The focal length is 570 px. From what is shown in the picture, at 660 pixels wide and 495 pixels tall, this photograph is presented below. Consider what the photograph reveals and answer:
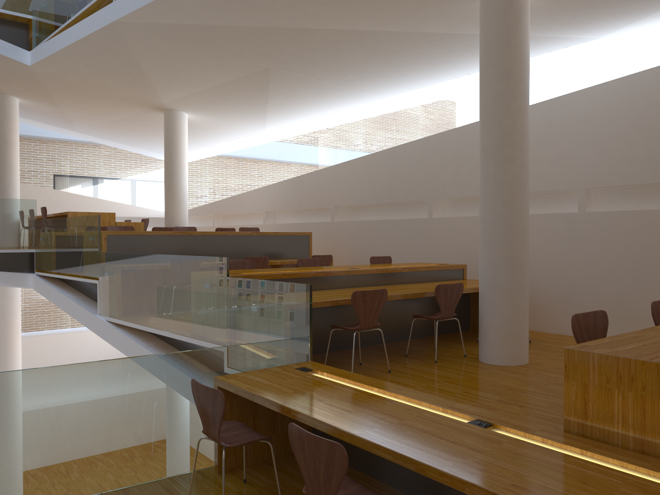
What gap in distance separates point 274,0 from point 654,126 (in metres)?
3.95

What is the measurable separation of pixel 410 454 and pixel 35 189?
1283 cm

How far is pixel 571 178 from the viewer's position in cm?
638

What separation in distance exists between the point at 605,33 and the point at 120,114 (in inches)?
345

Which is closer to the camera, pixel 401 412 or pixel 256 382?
pixel 401 412

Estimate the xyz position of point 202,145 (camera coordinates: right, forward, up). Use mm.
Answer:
(-2965, 13248, 2368)

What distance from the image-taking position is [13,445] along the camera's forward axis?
10.00 ft

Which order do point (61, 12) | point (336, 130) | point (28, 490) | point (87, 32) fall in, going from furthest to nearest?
point (336, 130) → point (61, 12) → point (87, 32) → point (28, 490)

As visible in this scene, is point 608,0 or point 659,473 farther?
point 608,0

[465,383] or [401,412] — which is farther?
[465,383]

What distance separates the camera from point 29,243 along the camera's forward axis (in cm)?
879

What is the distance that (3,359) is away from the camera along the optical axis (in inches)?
429

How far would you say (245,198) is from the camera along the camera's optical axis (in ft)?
39.4

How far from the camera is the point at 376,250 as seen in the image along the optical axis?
8.90 metres

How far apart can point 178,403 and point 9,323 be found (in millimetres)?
9023

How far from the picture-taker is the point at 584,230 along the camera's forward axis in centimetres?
627

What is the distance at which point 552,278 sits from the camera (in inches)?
259

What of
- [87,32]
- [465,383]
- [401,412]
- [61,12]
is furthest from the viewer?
[61,12]

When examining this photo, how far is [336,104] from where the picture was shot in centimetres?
919

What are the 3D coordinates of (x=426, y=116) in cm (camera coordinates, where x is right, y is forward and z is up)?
(138, 821, 188)

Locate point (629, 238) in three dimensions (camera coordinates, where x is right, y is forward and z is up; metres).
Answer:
(3.09, 5.90, 0.09)

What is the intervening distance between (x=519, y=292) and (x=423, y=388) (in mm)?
1364

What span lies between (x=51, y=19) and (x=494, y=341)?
7464 millimetres
